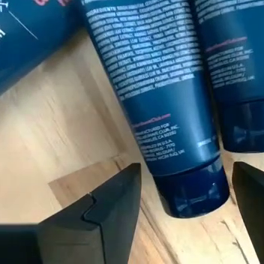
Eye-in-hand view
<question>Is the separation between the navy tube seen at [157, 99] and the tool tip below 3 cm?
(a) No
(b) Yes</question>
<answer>a</answer>
